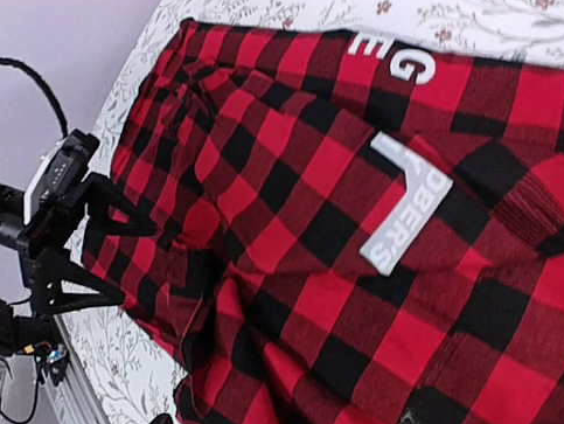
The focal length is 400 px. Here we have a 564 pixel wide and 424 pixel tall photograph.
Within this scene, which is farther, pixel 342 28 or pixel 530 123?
pixel 342 28

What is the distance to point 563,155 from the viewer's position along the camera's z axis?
192mm

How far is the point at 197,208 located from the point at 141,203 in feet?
0.391

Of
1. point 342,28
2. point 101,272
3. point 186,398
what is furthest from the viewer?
point 101,272

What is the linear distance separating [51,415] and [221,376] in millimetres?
477

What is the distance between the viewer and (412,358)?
23.1 cm

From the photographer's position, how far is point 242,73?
0.414 metres

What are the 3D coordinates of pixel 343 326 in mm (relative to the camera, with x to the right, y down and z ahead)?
(44, 81, 274)

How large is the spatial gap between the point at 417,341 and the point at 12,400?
0.922 meters

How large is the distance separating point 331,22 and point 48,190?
30.1cm

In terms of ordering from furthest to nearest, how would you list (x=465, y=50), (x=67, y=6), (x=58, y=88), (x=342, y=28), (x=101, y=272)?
1. (x=58, y=88)
2. (x=67, y=6)
3. (x=101, y=272)
4. (x=342, y=28)
5. (x=465, y=50)

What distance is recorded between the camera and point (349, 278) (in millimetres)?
283

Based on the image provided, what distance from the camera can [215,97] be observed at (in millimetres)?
418

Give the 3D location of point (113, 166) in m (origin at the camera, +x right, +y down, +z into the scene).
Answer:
(-0.248, -0.069, 0.552)

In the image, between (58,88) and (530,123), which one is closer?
(530,123)

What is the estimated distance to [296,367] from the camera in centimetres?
28.0

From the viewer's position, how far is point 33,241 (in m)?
0.282

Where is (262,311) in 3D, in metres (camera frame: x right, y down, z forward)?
(-0.017, 0.083, 0.325)

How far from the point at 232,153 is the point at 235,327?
0.166 meters

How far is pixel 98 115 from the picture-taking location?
2.386 ft

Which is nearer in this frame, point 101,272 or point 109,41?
point 101,272

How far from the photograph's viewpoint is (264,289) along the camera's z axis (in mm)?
330

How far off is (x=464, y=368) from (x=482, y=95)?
178 millimetres
